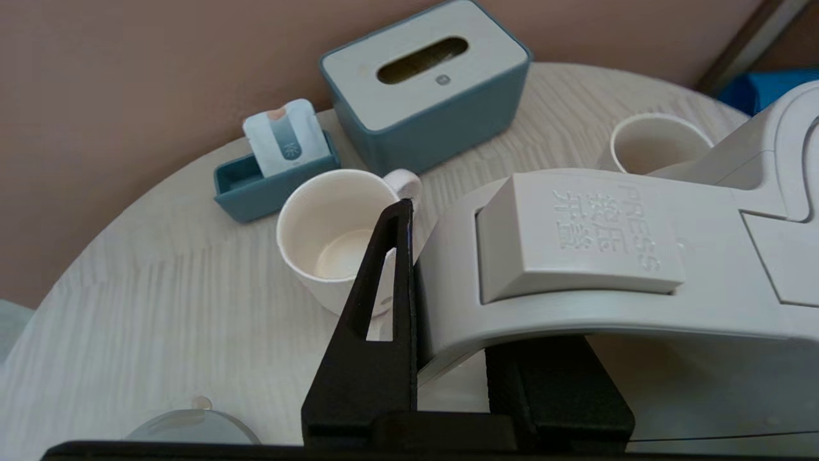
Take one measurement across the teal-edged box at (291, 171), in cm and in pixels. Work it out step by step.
True span: about 12.0 cm
Opposite edges: (214, 200), (337, 155)
Apparent span = sqrt((337 - 214)^2 + (200 - 155)^2) = 131 px
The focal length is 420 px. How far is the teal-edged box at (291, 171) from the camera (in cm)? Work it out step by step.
Depth = focal length * true span / apparent span = 420 * 12.0 / 131 = 38.5 cm
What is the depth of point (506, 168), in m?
0.46
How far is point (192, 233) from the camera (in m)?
0.43
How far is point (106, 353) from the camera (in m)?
0.37
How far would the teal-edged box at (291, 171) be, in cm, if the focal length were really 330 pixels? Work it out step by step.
Depth = focal length * true span / apparent span = 330 * 12.0 / 131 = 30.2 cm
